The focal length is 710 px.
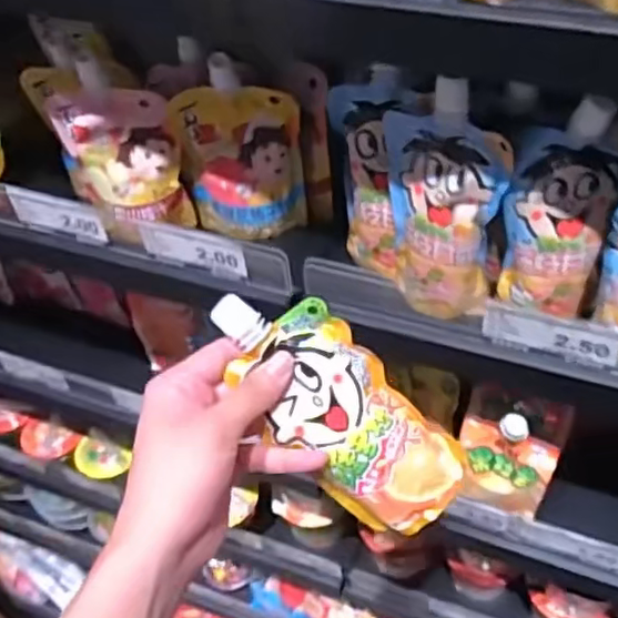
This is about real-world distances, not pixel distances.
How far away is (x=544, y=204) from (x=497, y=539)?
14.82 inches

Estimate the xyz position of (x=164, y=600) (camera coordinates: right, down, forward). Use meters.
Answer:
(-0.072, 0.146, 0.351)

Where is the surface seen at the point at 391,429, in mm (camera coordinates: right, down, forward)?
(47, 68, 394)

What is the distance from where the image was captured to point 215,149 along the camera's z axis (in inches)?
22.15

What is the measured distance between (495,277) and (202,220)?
0.256 m

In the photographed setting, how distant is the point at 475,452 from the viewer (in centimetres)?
61.1

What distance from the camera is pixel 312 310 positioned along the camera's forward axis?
387 mm

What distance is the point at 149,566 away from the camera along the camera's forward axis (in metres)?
0.341

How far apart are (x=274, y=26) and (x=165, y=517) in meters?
0.368

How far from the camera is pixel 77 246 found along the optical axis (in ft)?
2.092

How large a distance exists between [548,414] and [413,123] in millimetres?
329

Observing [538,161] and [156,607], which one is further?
[538,161]

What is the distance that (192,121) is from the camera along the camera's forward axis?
1.796 ft

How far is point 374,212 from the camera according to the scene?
0.513m

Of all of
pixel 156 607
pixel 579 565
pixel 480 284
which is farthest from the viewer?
pixel 579 565

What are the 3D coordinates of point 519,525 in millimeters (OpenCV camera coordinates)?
(200, 204, 644)

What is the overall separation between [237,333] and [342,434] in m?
0.081

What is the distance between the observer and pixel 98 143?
1.884 ft

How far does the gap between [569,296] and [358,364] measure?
173 mm

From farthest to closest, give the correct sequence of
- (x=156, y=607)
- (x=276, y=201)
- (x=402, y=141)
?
(x=276, y=201)
(x=402, y=141)
(x=156, y=607)

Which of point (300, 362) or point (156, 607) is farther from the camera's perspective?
point (300, 362)

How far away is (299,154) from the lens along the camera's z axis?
0.576 meters
